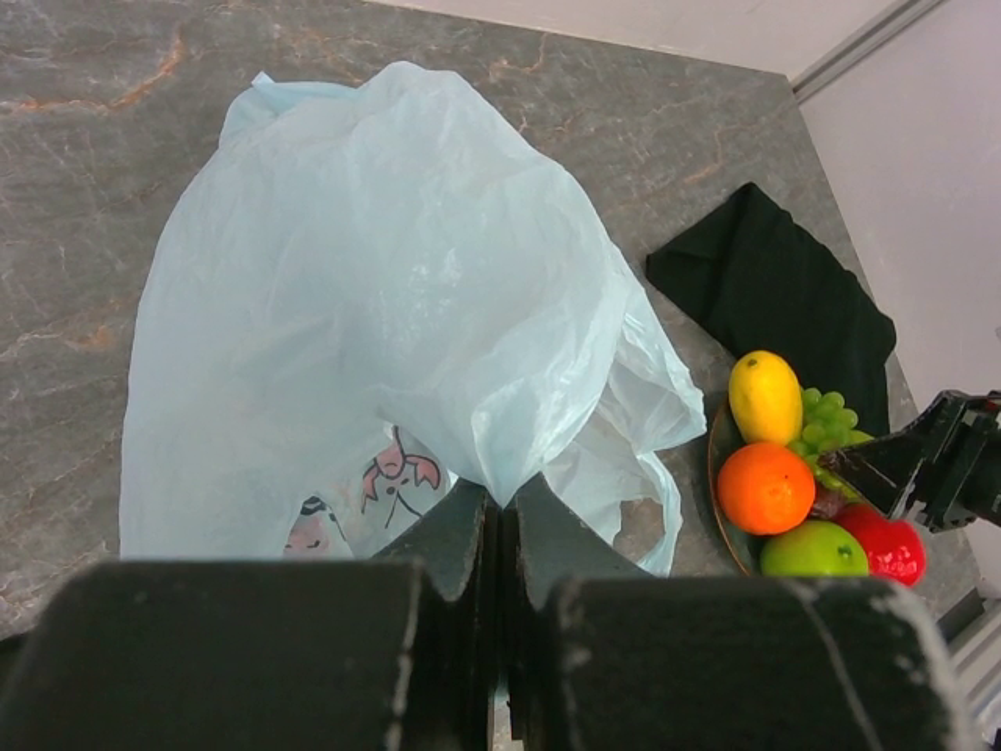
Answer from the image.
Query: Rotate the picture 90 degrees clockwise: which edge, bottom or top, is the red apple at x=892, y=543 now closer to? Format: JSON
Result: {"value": "bottom"}
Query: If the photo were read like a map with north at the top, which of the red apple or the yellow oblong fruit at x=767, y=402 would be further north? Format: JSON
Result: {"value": "the yellow oblong fruit"}
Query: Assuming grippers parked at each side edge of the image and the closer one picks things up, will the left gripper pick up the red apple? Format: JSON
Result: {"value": "no"}
